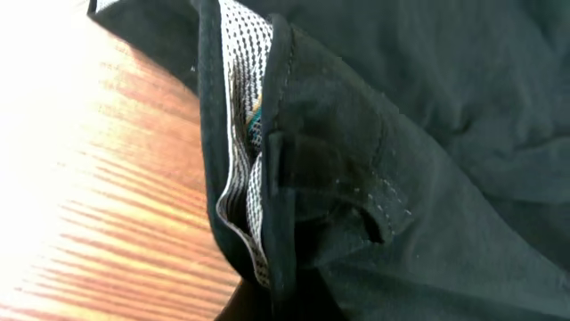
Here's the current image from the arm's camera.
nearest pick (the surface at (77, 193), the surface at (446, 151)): the surface at (77, 193)
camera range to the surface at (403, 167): 8.5 inches
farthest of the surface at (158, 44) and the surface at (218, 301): the surface at (218, 301)
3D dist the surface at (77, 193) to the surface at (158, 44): 3.8 inches
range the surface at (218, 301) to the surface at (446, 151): 8.3 inches
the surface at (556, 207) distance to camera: 10.0 inches
